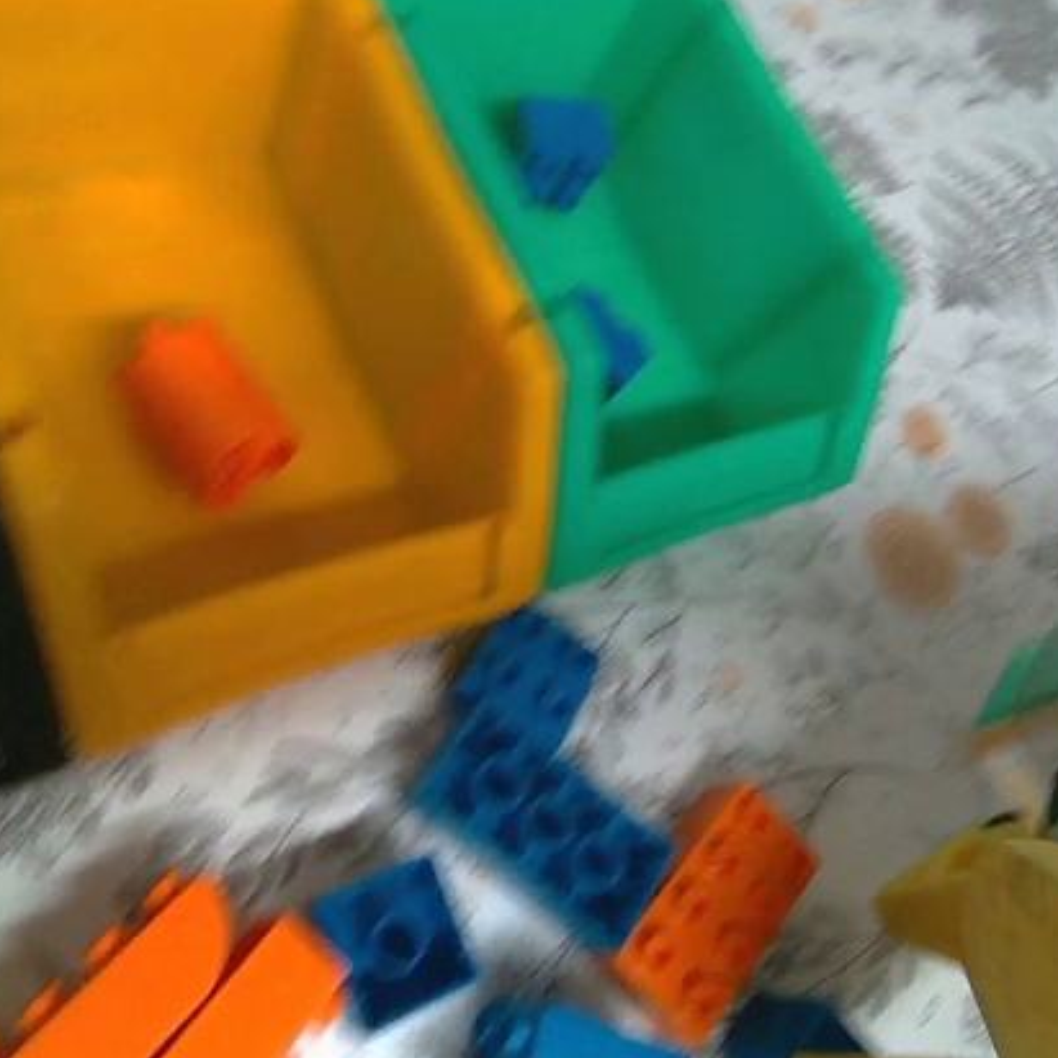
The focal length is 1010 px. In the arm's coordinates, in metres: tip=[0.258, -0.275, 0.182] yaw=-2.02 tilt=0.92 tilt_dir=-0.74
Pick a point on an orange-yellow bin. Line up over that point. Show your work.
Orange-yellow bin: at (140, 124)
Going straight down, the gripper lands at: (236, 939)
Error right in the picture: about -0.043 m
Error up in the picture: about 0.214 m
Picture right, in the arm's axes = (cos(yaw), sin(yaw)) = (cos(-2.02), sin(-2.02)) = (-0.434, -0.901)
Picture up, in the arm's axes = (-sin(yaw), cos(yaw)) = (0.901, -0.434)
Move = error right * picture right + error up * picture up = -0.043 * (-0.434, -0.901) + 0.214 * (0.901, -0.434) = (0.211, -0.054) m
New position = tip + move = (0.258, -0.275) + (0.211, -0.054) = (0.469, -0.329) m
Distance to move = sqrt(0.211^2 + (-0.054)^2) = 0.218 m
Lined up before moving (within 0.02 m)? 0.218 >= 0.02, so no
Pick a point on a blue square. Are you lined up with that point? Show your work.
Blue square: at (387, 922)
Going straight down, the gripper lands at: (236, 939)
Error right in the picture: about 0.036 m
Error up in the picture: about 0.003 m
Picture right, in the arm's axes = (cos(yaw), sin(yaw)) = (cos(-2.02), sin(-2.02)) = (-0.434, -0.901)
Picture up, in the arm's axes = (-sin(yaw), cos(yaw)) = (0.901, -0.434)
Move = error right * picture right + error up * picture up = 0.036 * (-0.434, -0.901) + 0.003 * (0.901, -0.434) = (-0.013, -0.034) m
New position = tip + move = (0.258, -0.275) + (-0.013, -0.034) = (0.245, -0.309) m
Distance to move = sqrt((-0.013)^2 + (-0.034)^2) = 0.036 m
Lined up (within 0.02 m)? 0.036 >= 0.02, so no
